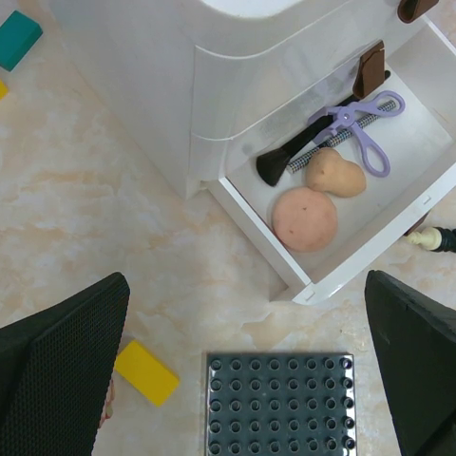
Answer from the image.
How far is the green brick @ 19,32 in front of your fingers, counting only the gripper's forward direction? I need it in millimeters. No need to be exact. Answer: The green brick @ 19,32 is 284 mm ahead.
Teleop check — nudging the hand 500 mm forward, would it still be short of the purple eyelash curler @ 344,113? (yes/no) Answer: no
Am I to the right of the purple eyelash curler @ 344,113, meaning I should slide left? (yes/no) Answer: no
